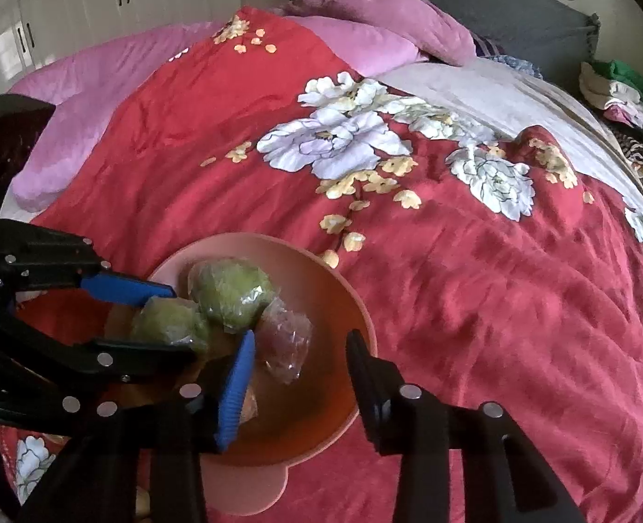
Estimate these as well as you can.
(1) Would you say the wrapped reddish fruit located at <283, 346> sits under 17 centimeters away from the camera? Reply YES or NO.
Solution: YES.
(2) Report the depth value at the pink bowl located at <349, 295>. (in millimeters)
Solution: It's about 152 millimeters away.
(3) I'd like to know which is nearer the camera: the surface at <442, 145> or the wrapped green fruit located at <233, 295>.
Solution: Going with the wrapped green fruit located at <233, 295>.
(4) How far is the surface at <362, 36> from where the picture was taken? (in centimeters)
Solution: I'd estimate 45.6 centimeters.
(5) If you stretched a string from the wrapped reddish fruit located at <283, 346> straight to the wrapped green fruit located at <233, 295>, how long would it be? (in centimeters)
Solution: It comes to 3.7 centimeters.
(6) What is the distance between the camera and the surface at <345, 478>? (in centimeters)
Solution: 10.2 centimeters.
